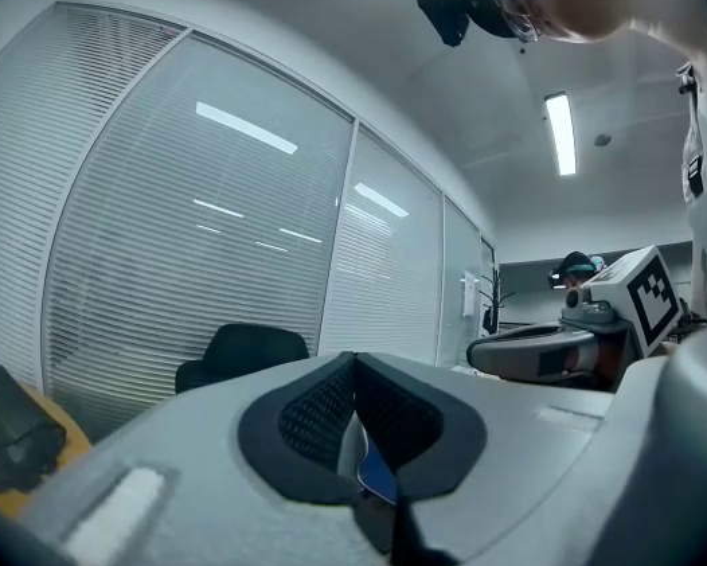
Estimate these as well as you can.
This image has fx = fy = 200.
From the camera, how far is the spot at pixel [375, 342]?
1.13 metres.
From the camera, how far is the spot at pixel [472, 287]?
2.12 metres.
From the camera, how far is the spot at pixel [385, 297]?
1.18 metres.
